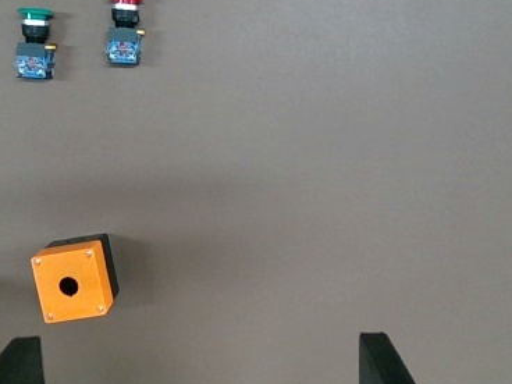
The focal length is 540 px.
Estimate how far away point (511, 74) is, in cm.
61.8
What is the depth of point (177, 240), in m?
0.650
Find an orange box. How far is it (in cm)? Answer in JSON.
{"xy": [74, 272], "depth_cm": 59.1}
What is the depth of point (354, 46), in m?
0.618
